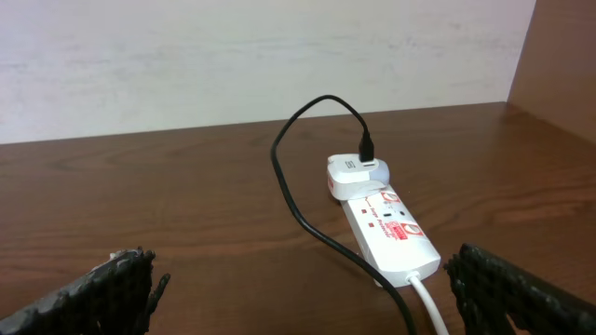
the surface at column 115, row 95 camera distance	56.0 cm.
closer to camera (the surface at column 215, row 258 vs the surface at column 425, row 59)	The surface at column 215, row 258.
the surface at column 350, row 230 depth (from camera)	34.1 cm.
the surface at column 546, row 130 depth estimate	53.8 cm.
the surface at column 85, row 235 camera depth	35.2 cm.
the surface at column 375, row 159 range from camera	35.4 cm.
